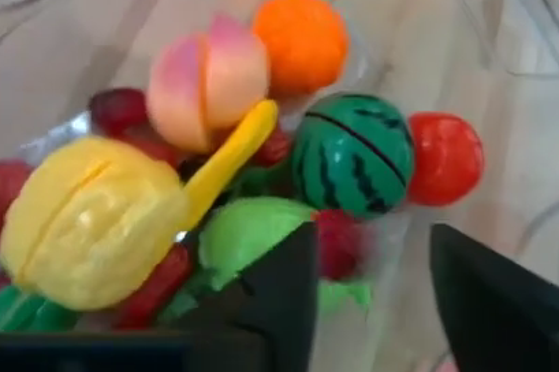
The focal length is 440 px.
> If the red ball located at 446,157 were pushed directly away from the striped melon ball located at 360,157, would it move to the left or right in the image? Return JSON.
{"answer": "right"}
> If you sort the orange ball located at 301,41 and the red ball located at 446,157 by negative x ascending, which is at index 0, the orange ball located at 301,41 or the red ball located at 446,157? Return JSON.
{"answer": "the red ball"}
